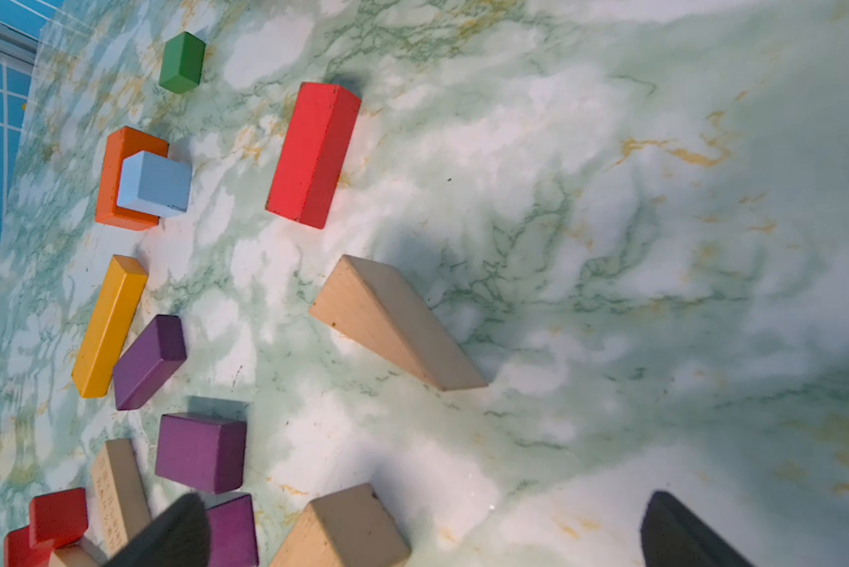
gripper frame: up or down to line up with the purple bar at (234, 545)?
down

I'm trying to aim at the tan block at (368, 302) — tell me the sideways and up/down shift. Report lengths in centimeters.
1.5 cm to the left, 1.2 cm up

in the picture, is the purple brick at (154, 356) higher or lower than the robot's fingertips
higher

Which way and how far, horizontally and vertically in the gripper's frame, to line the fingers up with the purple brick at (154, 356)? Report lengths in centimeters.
15.1 cm to the left, 7.2 cm down

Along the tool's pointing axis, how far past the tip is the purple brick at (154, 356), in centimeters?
14.4 cm

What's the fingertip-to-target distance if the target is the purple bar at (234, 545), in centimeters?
14.9 cm

